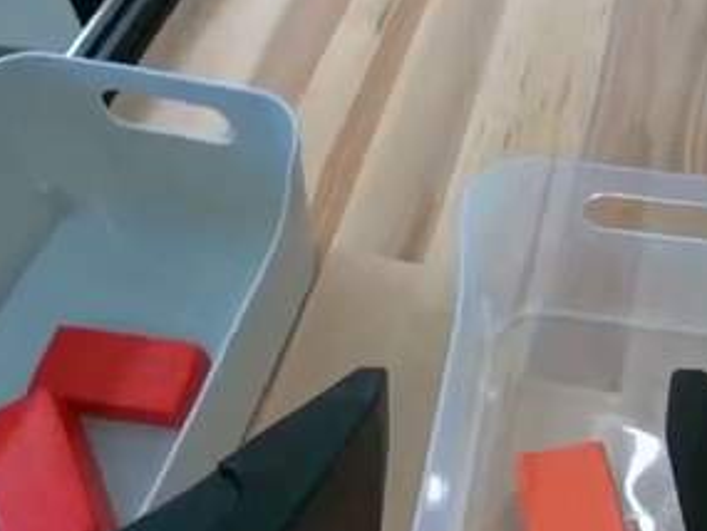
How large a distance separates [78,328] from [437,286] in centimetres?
14.3

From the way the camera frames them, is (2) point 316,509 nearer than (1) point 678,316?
Yes

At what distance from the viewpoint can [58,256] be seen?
14.74 inches

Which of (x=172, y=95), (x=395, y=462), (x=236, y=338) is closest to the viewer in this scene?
(x=236, y=338)

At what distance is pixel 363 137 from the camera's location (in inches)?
15.58

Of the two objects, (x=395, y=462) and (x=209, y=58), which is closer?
(x=395, y=462)

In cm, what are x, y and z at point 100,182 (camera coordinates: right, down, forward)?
(-11.0, -3.7, 37.6)

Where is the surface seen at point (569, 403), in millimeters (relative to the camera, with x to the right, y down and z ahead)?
(83, 53, 301)

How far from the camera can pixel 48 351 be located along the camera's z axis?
327 millimetres

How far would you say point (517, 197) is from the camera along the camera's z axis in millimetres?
284

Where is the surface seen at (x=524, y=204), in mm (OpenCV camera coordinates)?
(63, -22, 289)

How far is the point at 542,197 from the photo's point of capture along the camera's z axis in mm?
284

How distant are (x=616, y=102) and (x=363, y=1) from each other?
15.8 centimetres

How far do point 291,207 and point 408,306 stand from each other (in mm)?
70

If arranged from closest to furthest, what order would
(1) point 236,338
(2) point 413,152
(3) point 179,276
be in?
(1) point 236,338
(3) point 179,276
(2) point 413,152

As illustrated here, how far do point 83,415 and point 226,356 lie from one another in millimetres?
86

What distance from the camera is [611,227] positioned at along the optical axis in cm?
34.4

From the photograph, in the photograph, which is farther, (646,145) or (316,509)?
(646,145)

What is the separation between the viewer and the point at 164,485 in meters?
0.251

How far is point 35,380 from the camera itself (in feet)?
1.055

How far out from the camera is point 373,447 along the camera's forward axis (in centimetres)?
9.0

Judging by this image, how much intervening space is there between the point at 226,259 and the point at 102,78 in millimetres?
88

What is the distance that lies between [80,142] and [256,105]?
0.313 feet
